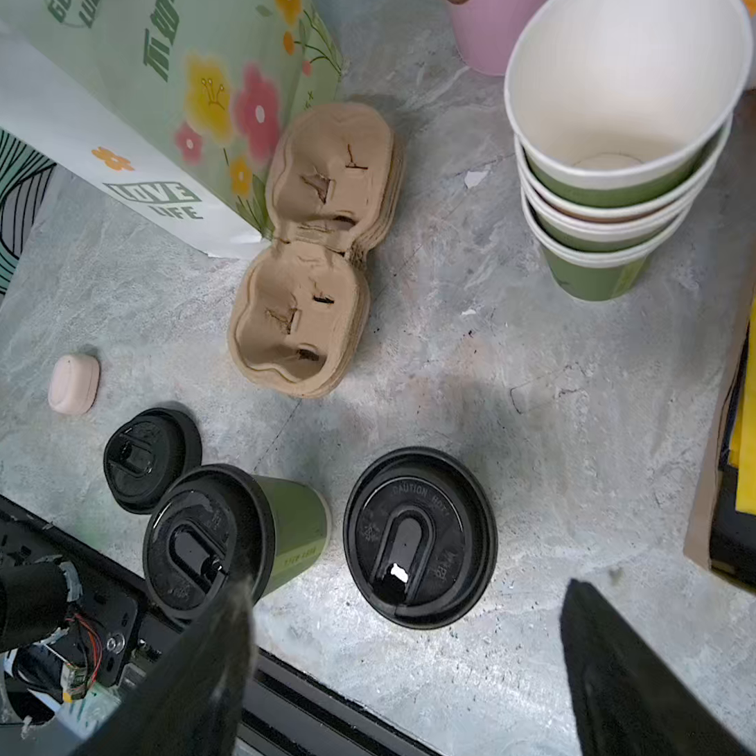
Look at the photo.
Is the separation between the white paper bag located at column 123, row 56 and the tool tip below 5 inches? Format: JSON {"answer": false}
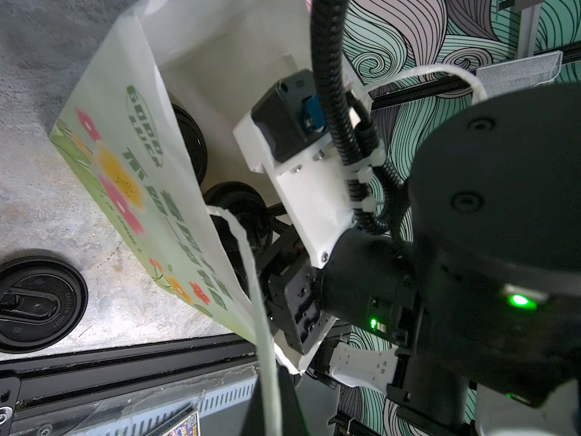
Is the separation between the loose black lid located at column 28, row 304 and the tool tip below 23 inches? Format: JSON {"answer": true}
